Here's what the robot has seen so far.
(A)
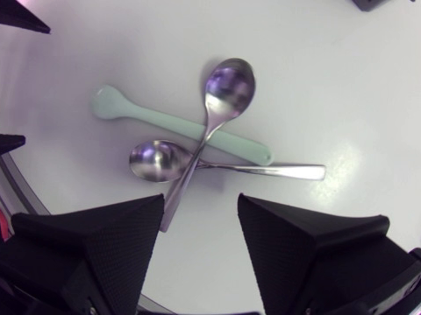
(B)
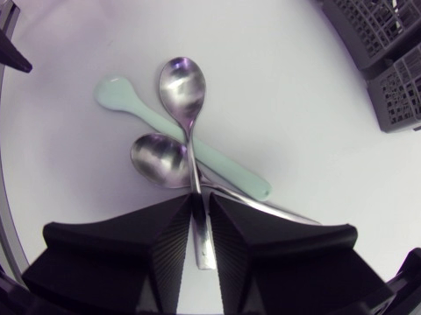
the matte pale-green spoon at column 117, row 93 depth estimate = 4.4 inches
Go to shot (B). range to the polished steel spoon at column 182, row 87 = 4.3 inches
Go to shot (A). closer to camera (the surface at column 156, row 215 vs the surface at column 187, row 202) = the surface at column 156, row 215
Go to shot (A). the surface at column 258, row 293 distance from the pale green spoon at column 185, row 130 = 6.2 inches
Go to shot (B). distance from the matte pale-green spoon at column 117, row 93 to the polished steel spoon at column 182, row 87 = 1.7 inches
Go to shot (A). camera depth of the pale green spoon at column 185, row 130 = 5.0 inches
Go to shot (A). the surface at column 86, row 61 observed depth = 4.9 inches
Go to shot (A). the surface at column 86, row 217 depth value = 2.4 inches
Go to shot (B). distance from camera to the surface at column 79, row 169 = 4.2 inches
